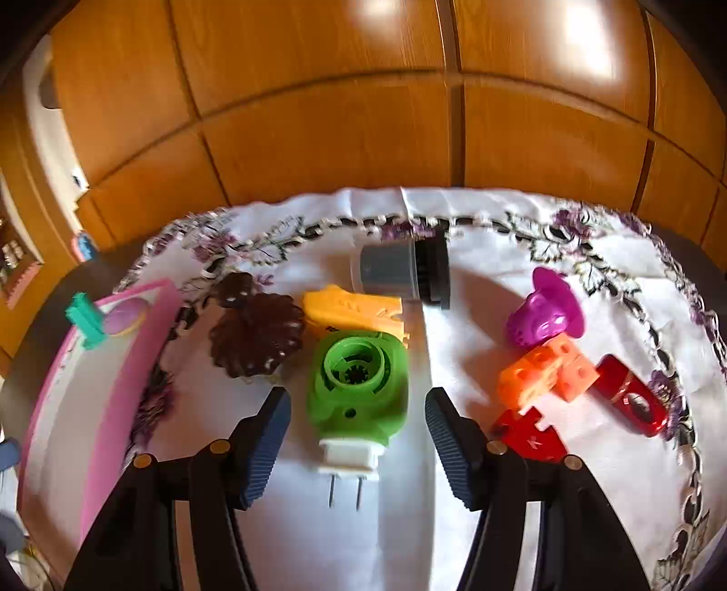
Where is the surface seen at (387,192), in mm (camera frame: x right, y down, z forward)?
(38, -159, 329)

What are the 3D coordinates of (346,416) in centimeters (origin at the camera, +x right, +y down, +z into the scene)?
(-0.5, 4.5, 12.2)

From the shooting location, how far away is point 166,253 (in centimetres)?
32.3

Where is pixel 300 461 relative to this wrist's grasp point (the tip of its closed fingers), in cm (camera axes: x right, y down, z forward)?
(-3.2, 4.0, 0.2)

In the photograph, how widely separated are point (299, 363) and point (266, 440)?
0.301 feet

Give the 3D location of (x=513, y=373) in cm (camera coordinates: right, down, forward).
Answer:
(8.5, 3.0, 13.4)

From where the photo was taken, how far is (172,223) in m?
0.41

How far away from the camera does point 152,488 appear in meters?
0.05

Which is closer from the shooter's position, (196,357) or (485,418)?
(485,418)

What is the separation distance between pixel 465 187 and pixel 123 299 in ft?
1.58

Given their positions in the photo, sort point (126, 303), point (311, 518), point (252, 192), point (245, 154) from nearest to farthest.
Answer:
point (311, 518)
point (126, 303)
point (245, 154)
point (252, 192)

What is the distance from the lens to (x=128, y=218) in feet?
1.45

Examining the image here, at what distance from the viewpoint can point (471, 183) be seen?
364mm

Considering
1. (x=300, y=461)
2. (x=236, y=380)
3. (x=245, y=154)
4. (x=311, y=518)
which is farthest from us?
(x=245, y=154)

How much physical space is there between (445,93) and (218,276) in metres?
0.36

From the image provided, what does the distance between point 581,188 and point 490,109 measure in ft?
0.69

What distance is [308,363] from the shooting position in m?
0.17

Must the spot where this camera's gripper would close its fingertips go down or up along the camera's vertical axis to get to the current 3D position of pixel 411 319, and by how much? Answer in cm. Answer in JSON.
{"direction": "up", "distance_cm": 3.5}

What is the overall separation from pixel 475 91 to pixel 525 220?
195 mm

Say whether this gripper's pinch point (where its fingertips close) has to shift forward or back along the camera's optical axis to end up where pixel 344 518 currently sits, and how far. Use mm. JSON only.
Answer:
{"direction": "back", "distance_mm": 20}

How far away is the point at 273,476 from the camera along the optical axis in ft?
0.41

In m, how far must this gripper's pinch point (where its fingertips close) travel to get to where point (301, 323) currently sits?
0.06

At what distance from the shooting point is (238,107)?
0.30 meters

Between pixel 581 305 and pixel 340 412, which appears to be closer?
pixel 340 412

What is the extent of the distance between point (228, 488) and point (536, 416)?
5.64 inches

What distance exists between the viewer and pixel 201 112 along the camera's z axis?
294 millimetres

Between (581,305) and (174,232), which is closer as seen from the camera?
(581,305)
